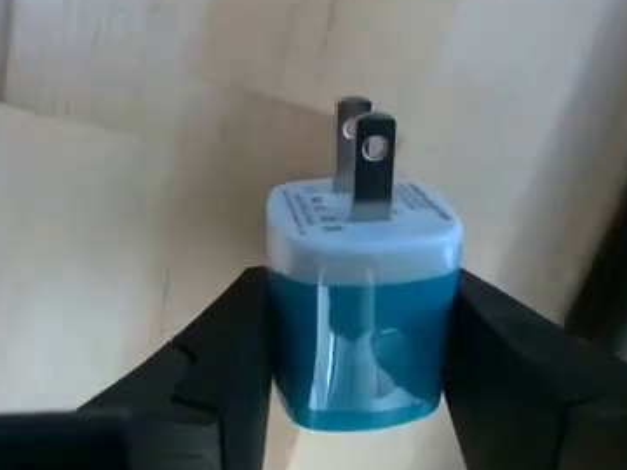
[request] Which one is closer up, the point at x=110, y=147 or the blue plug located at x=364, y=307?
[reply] The blue plug located at x=364, y=307.
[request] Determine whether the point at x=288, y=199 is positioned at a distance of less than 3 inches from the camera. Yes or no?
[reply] No.
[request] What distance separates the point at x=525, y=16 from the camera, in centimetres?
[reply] 11.4 centimetres.
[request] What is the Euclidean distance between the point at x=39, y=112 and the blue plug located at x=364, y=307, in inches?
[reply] 2.9 inches.
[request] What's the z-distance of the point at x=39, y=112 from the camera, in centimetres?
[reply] 10.8 centimetres.
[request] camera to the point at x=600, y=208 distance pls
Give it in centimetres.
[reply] 13.5 centimetres.
